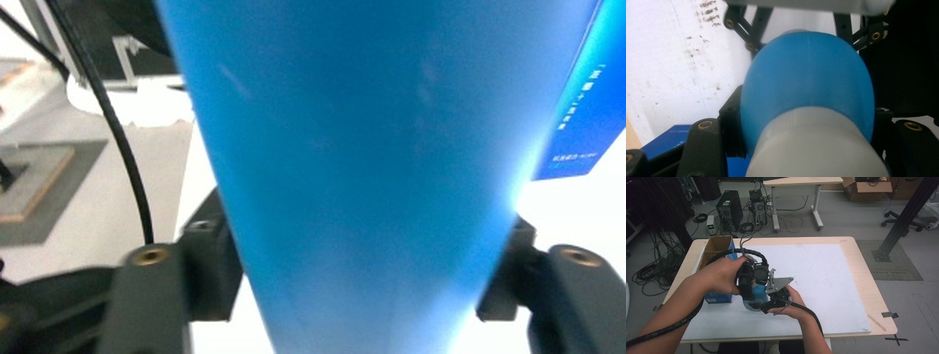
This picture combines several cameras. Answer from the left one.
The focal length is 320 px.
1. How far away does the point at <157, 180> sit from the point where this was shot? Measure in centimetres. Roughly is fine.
About 137 cm.
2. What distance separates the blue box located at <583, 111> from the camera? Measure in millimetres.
About 255 mm.
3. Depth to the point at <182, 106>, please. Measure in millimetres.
About 1715 mm.
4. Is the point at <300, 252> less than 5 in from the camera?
Yes.
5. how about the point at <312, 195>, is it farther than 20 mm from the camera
Yes.
